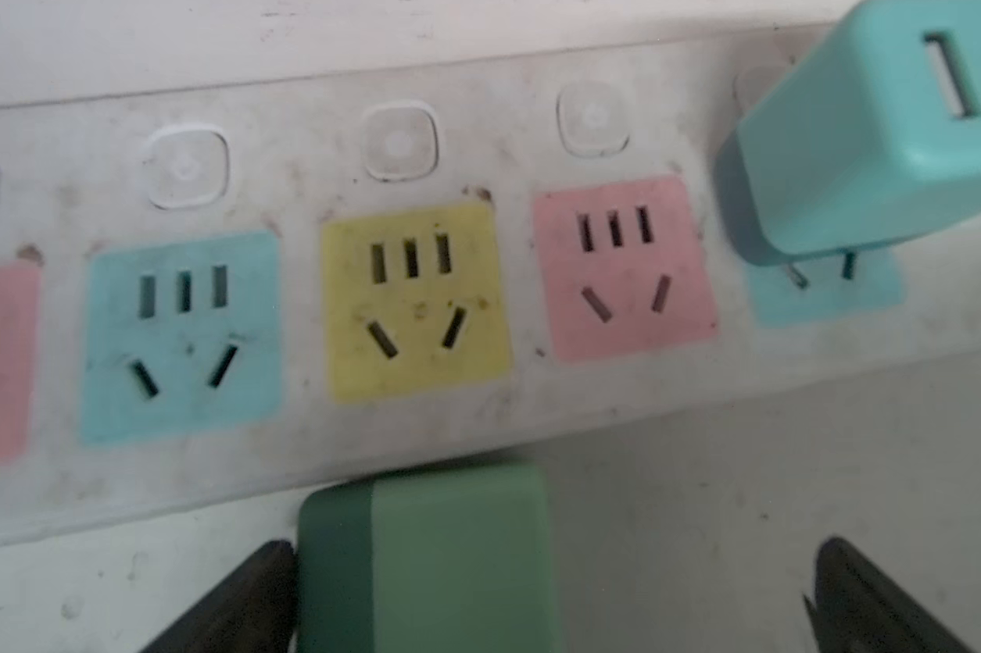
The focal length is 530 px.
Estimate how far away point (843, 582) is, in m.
0.085
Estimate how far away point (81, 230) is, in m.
0.100
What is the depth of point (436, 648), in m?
0.087
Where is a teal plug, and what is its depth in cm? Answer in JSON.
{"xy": [930, 121], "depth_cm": 6.7}
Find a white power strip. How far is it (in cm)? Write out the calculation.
Location: (297, 162)
Edges: (405, 69), (444, 455)
Size in the image = √((444 − 405)² + (455 − 69)²) = 388 px
Real size ≈ 7.6 cm
Depth = focal length × real size / size in the image = 530 × 7.6 / 388 = 10.4 cm
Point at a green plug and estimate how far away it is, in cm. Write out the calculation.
Location: (452, 599)
Edges: (298, 603), (556, 598)
Size in the image = √((556 − 298)² + (603 − 598)²) = 258 px
Real size ≈ 4.4 cm
Depth = focal length × real size / size in the image = 530 × 4.4 / 258 = 9.0 cm
